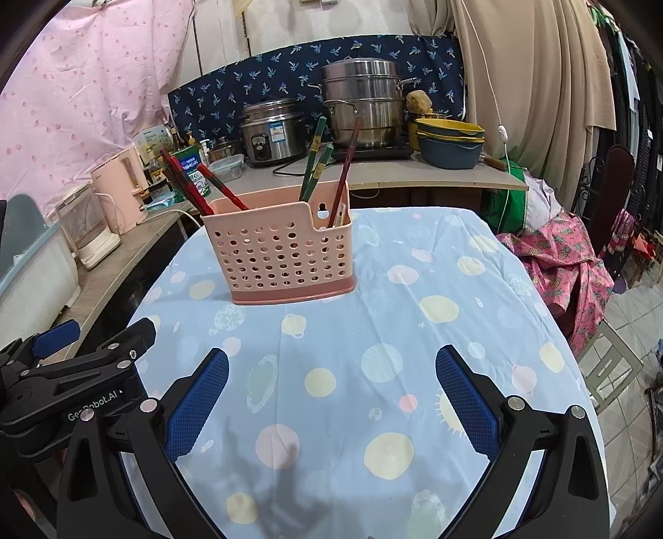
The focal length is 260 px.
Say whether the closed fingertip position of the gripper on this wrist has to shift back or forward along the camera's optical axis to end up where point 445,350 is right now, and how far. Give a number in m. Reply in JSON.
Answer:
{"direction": "back", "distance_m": 0.035}

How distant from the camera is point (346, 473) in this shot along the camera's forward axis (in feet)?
0.60

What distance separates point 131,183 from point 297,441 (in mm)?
820

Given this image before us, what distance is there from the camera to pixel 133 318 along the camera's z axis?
0.36 metres

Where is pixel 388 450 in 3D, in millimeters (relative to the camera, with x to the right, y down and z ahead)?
(51, 159, 196)

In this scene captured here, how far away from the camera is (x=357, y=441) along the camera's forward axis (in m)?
0.21

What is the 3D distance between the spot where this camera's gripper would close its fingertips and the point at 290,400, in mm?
156

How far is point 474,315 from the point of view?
0.30m

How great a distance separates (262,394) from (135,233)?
0.64m

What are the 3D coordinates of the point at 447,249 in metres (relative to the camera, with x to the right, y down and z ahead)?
(0.202, -0.052, 0.421)

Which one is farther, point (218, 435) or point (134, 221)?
point (134, 221)

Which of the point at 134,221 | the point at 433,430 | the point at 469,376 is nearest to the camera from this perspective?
the point at 469,376

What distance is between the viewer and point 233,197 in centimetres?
27.4

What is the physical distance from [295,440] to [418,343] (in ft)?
0.57

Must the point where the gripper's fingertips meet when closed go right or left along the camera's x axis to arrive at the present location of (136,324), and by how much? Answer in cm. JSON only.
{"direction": "left", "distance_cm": 12.3}

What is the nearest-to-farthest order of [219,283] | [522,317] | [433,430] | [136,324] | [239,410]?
[136,324]
[433,430]
[239,410]
[522,317]
[219,283]

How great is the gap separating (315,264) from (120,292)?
0.60m

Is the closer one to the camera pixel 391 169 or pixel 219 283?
pixel 219 283

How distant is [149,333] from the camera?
0.428ft

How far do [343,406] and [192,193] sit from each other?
0.28 metres

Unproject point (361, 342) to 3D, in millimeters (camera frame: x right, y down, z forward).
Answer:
(34, 74, 295)

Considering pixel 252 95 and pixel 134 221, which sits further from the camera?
pixel 252 95

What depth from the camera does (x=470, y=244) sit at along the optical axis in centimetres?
42.5

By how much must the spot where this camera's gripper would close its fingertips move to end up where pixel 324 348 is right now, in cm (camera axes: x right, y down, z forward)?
(-1.2, 4.5, 16.4)

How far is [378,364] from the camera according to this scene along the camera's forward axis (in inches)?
10.63

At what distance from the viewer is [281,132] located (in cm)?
81.6

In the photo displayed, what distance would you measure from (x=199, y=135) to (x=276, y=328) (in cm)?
126.5
